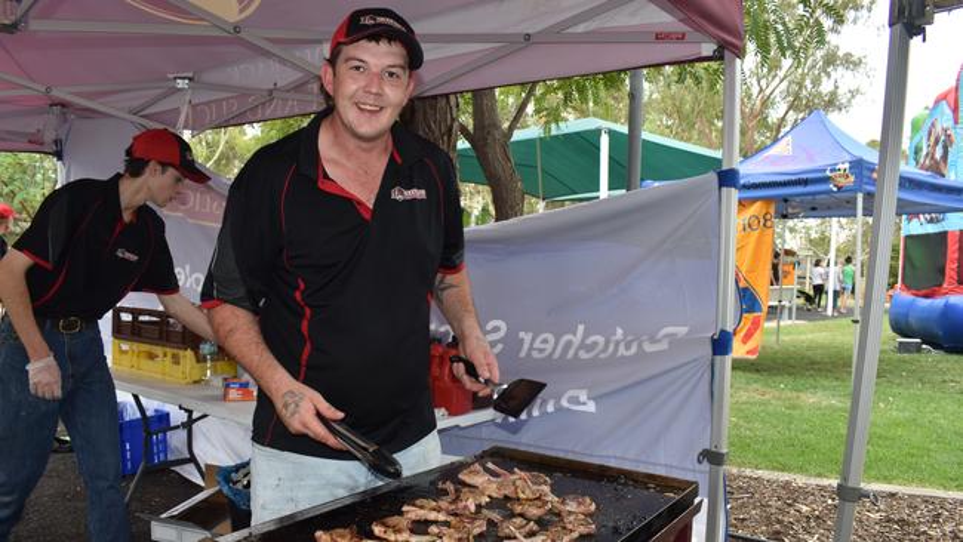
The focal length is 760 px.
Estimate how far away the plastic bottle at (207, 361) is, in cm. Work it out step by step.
Edges: (208, 340), (208, 381)
Actual span ≈ 24.0 cm
Apparent span = 381 - 340 = 41 px
Distance from the camera = focal length · actual span / apparent span = 760 · 24.0 / 41 = 444.9 cm
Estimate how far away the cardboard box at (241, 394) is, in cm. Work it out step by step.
Edges: (223, 395), (256, 395)
Actual span ≈ 17.1 cm
Apparent span = 256 - 223 = 33 px
Distance from the camera = focal length · actual span / apparent span = 760 · 17.1 / 33 = 393.8 cm
